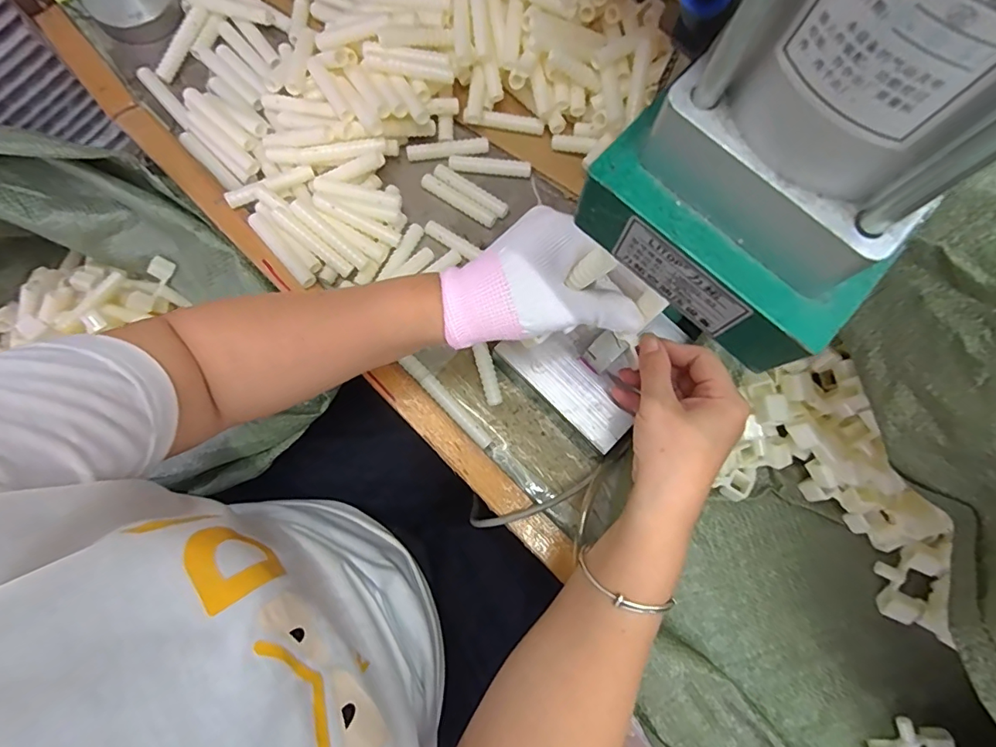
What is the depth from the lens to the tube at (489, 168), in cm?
48.3
